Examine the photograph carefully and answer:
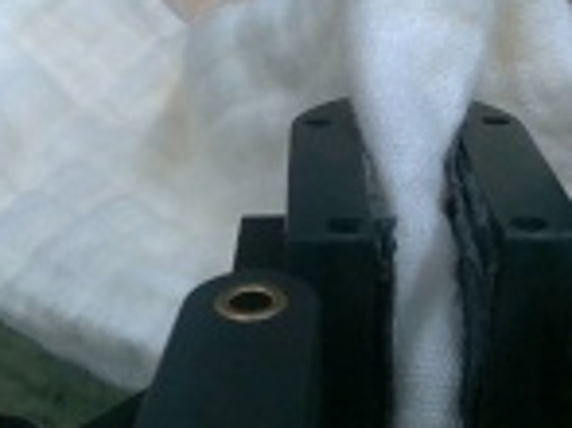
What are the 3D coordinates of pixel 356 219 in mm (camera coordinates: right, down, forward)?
(7, 1, 86)

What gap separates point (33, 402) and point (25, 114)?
0.16 metres

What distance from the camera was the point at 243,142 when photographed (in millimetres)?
148

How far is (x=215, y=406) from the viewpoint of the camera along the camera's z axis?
0.06 m

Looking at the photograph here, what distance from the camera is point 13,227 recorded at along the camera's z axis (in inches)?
5.85

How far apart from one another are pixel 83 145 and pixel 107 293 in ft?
0.11

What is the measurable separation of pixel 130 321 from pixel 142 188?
28mm

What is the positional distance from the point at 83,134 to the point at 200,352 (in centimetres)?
10.1

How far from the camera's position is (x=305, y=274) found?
0.08 meters

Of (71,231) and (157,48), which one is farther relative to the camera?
(157,48)

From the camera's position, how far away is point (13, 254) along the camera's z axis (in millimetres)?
145

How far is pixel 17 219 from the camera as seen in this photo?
0.15 meters

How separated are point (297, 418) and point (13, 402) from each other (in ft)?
0.82

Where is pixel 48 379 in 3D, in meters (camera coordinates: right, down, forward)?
(-0.079, 0.055, 0.291)

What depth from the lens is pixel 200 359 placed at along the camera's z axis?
0.07 metres

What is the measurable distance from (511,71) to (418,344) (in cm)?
5.3

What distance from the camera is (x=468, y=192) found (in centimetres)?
9.7

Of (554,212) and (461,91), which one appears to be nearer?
(554,212)

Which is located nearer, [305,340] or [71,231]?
[305,340]

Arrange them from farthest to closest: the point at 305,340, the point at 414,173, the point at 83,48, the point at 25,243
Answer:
the point at 83,48, the point at 25,243, the point at 414,173, the point at 305,340

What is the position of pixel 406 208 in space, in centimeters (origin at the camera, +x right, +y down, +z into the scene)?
(1.5, -0.1, 10.3)

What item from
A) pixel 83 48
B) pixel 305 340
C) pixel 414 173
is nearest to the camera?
pixel 305 340

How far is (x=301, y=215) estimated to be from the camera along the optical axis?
0.286 feet
